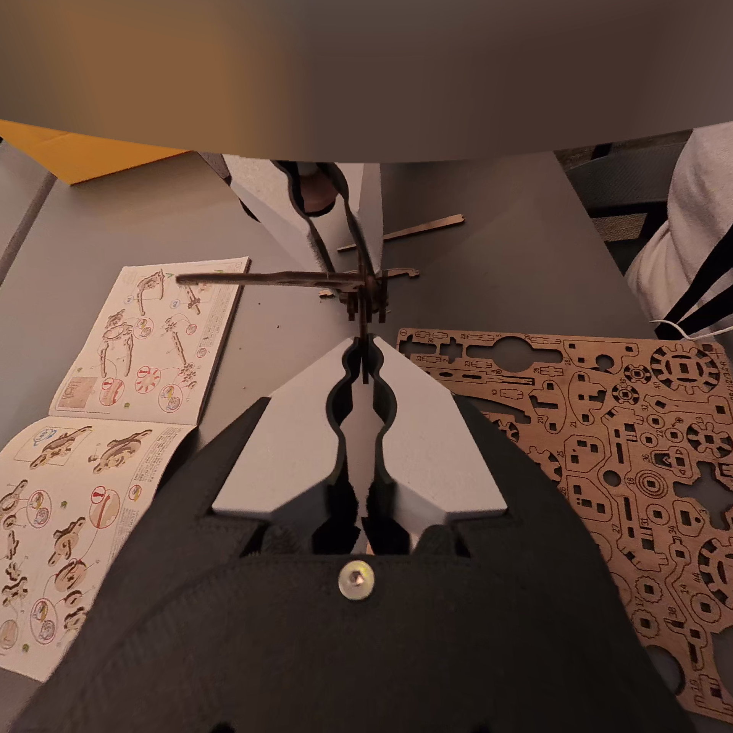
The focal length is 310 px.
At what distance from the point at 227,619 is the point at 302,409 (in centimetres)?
5.1

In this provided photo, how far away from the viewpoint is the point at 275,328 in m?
0.242

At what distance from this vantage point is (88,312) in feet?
0.962

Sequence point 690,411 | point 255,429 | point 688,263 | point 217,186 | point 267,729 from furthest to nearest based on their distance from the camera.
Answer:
point 217,186
point 688,263
point 690,411
point 255,429
point 267,729

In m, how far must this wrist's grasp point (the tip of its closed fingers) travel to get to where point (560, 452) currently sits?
0.122

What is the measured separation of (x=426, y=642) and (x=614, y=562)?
15.5 centimetres

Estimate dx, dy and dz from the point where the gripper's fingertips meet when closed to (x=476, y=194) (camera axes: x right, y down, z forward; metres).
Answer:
(0.092, -0.129, 0.103)

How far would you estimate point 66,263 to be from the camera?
0.335 metres

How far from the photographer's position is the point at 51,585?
18.5 centimetres

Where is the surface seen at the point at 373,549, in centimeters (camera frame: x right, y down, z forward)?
(0.4, 9.8, 16.4)

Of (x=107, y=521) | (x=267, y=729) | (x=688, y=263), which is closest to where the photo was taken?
(x=267, y=729)

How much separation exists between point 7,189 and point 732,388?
80.1 centimetres

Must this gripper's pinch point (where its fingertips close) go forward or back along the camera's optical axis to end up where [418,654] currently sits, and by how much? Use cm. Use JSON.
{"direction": "back", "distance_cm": 11.0}

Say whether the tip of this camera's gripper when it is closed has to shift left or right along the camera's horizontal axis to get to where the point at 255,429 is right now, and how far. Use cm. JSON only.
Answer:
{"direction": "left", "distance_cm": 3.0}

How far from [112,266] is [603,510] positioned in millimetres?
446

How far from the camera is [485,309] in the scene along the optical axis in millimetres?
212

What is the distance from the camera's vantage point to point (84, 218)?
1.199 feet

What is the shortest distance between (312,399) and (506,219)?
0.228 meters

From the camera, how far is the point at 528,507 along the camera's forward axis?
0.065 m

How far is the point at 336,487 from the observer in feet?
0.234

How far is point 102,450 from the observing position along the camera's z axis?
210mm

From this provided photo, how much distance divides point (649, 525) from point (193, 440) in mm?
267

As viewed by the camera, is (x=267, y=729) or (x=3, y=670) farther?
(x=3, y=670)

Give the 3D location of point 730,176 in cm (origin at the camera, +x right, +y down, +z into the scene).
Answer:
(19.0, -10.0, 16.1)

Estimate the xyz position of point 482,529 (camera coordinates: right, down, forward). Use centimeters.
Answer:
(2.3, 3.2, 6.1)

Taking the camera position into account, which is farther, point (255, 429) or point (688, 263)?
point (688, 263)

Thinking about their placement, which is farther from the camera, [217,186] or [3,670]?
[217,186]
